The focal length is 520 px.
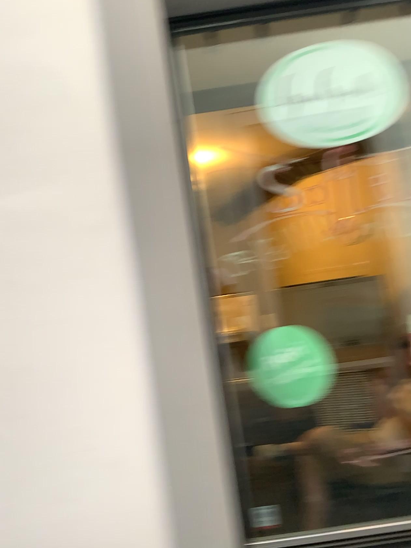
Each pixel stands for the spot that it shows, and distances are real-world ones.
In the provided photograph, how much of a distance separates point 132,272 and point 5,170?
488mm

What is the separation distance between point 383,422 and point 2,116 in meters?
2.69

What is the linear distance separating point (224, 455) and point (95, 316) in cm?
67

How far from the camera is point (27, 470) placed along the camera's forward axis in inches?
58.8

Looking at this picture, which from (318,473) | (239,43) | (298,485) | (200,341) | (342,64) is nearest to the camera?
(200,341)

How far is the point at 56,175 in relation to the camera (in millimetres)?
1519

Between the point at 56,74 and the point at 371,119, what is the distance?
3.54 ft

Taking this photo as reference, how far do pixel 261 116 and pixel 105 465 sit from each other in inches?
49.3

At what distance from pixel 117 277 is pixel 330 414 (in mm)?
2657

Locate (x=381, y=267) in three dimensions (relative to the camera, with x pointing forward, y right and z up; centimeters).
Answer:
(428, 144, 5)

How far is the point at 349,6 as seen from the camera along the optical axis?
178 centimetres

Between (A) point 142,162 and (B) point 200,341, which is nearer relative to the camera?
(A) point 142,162

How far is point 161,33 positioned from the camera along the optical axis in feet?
5.47

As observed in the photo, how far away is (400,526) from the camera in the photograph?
1727mm

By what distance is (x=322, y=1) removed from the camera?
1.75 meters

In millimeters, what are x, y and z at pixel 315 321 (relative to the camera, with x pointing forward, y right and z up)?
(3771, 790, -342)

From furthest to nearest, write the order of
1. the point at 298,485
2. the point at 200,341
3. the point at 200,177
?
the point at 200,177, the point at 298,485, the point at 200,341

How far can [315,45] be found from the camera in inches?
75.3

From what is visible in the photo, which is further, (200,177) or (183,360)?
(200,177)

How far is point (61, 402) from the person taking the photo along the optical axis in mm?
1498

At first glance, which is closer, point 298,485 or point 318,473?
point 318,473

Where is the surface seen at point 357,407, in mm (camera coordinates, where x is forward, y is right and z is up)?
(3573, 1024, -900)

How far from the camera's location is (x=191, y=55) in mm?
2255
